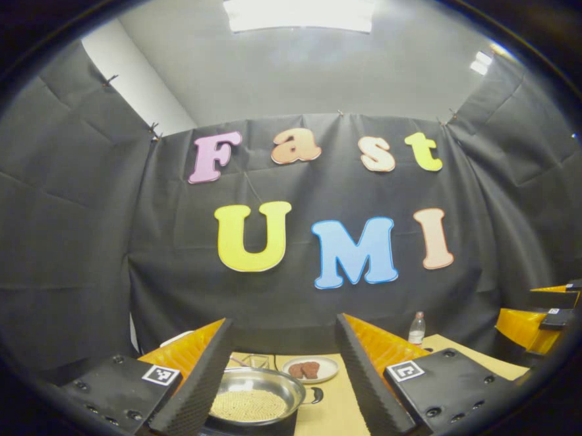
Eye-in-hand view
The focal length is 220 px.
is pixel (x=308, y=145) further away than 70 inches from cam

no

is the plate at (x=328, y=368) further away than 10 inches from cam

yes

is the bottle at (x=416, y=328) further away than 48 inches from cam

no

is pixel (x=170, y=193) further away than 60 inches from cam

no

is pixel (x=418, y=97) further away than 200 inches from cam

no

is pixel (x=362, y=297) further away than 20 inches from cam

yes

For this image, determine the depth of pixel (x=145, y=105). Answer in a sentence.

From the viewpoint of this photo, pixel (x=145, y=105) is 57.2 inches away.

What's the camera depth reading for pixel (x=337, y=174)? Answer in a sentence.

Pixel (x=337, y=174) is at a depth of 39.7 inches.

